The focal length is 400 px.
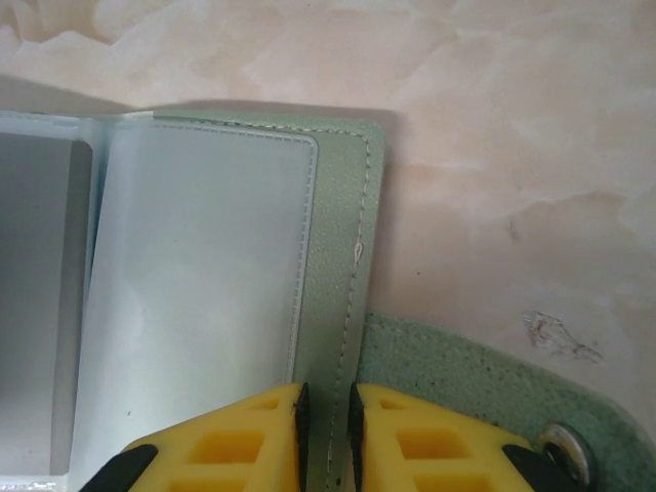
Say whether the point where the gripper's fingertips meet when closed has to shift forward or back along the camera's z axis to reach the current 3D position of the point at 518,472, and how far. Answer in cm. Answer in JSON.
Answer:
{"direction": "back", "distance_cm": 3.7}

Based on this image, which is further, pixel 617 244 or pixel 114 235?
pixel 114 235

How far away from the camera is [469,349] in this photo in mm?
86

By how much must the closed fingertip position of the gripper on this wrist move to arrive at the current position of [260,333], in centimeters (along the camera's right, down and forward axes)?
(-1.6, -1.6, 0.0)

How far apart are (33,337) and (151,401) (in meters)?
0.036

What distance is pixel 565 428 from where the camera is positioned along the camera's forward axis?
0.079 m

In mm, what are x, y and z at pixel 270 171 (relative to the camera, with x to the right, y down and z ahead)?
(-13, -18, 93)

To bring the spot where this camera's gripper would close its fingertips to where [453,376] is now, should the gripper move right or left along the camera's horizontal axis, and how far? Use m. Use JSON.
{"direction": "right", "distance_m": 0.026}

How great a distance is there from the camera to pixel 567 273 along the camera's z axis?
83 millimetres

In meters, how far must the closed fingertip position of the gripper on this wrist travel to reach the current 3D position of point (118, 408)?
0.054

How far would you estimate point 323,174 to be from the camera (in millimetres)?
91

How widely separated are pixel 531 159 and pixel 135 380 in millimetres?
105

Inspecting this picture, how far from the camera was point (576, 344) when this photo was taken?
0.082m

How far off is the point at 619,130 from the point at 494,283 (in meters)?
0.039

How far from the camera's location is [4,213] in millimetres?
102

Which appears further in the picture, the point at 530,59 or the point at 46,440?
the point at 46,440

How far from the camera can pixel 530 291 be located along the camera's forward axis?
0.084 meters

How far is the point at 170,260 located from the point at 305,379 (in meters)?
0.043

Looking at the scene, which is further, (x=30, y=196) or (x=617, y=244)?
(x=30, y=196)

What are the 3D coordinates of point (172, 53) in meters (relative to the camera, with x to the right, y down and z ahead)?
(-0.042, -0.053, 0.109)

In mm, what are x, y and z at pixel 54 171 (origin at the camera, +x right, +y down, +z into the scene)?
(-70, -20, 102)

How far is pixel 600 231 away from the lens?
3.19 inches

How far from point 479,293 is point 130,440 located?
0.092 metres

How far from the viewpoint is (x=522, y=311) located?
8.5 cm

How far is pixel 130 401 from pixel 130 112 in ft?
0.252
